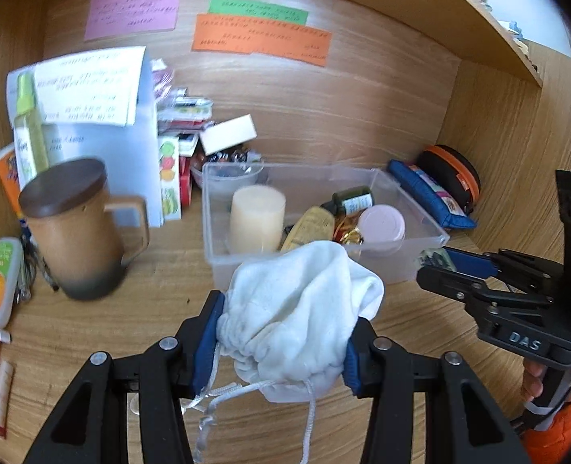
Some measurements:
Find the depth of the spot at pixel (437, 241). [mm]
237 mm

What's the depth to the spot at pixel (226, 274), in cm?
17.8 cm

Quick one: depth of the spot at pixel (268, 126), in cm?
37.8 cm

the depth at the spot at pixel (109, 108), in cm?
15.3 cm

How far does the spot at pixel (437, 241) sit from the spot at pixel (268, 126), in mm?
302 mm

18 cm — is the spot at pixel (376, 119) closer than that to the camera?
no

